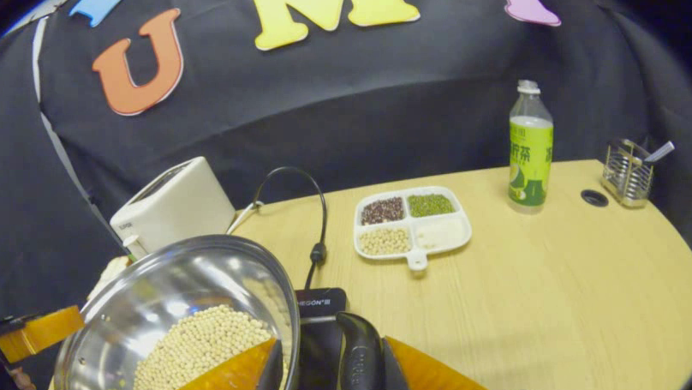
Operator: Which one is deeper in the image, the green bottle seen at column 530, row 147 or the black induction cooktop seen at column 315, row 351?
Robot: The green bottle
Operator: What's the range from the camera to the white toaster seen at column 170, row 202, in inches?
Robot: 14.6 in
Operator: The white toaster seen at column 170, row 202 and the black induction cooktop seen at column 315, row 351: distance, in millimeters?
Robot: 340 mm
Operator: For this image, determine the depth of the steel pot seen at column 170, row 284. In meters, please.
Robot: 0.226 m
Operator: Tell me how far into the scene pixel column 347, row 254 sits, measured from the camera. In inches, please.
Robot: 14.8 in
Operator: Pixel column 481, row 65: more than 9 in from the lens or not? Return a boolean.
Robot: True
